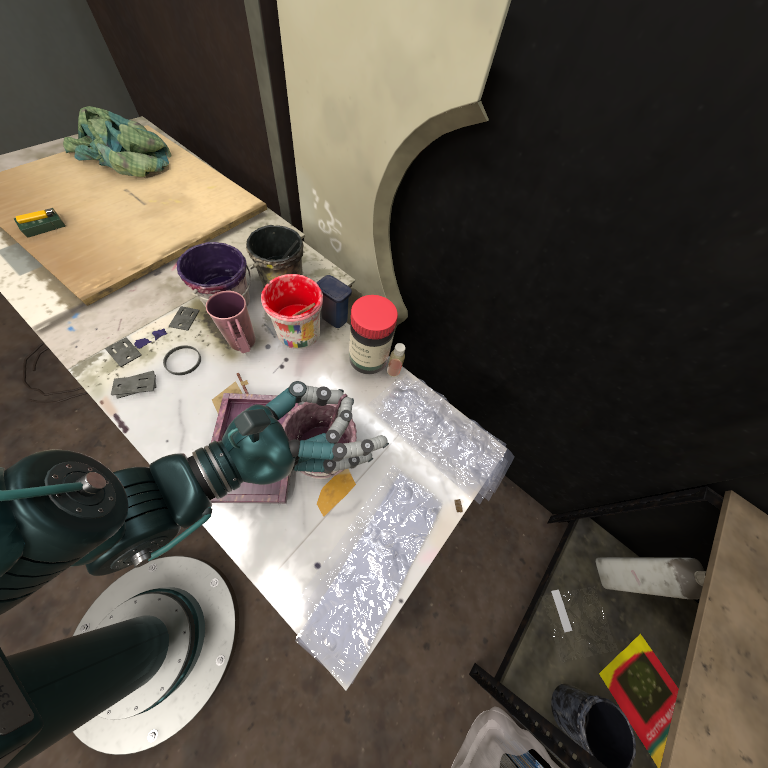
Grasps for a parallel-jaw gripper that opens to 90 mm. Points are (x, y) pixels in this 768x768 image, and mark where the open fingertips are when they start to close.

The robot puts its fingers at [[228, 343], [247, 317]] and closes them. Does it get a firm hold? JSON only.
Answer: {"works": false, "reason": "finger_hits_object"}

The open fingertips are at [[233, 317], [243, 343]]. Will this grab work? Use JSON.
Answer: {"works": true}

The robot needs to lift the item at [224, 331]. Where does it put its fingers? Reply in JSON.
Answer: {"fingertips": [[211, 329], [254, 319]]}

